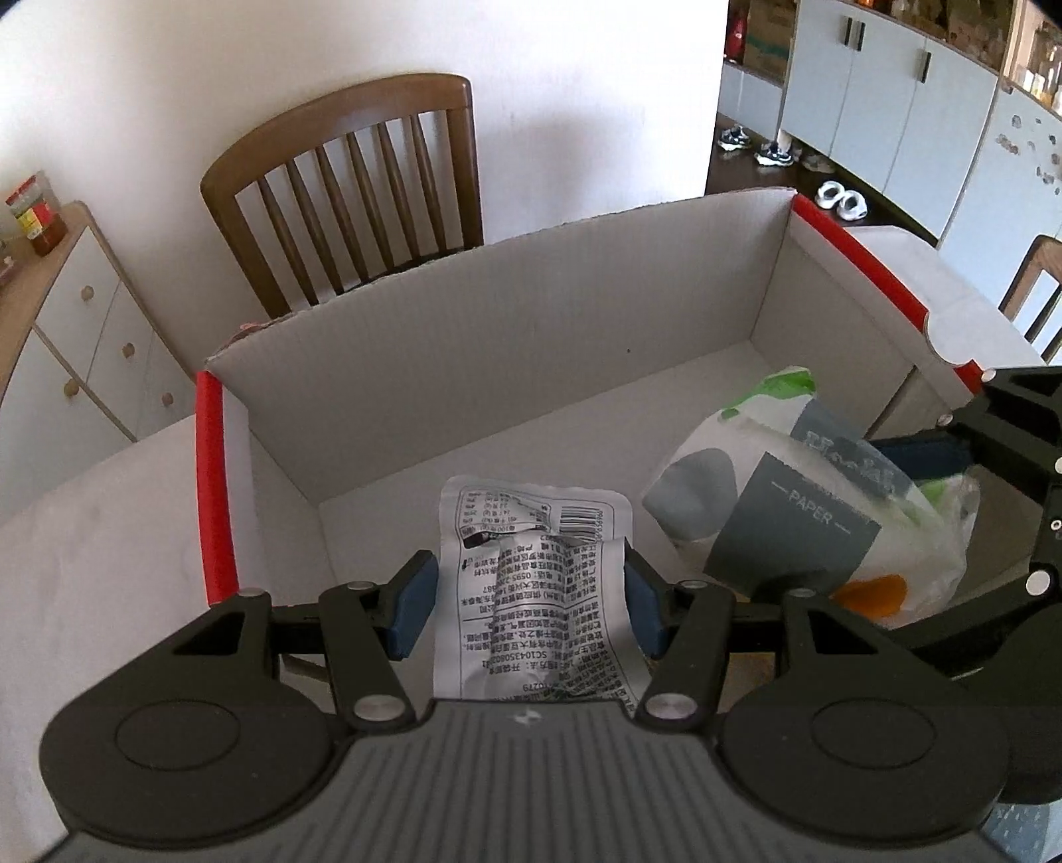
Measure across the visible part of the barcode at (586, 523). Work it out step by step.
Actual size ≈ 1.4 cm
Endpoints: (559, 521), (602, 525)
Size in the image = √((602 - 559)² + (525 - 521)²) = 43 px
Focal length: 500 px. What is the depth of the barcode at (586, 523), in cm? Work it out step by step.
Depth = focal length × actual size / size in the image = 500 × 1.4 / 43 = 16.3 cm
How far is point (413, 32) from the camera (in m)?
0.581
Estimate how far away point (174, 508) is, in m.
0.240
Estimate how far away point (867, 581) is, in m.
0.119
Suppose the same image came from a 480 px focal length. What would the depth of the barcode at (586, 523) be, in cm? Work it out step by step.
Depth = focal length × actual size / size in the image = 480 × 1.4 / 43 = 15.6 cm
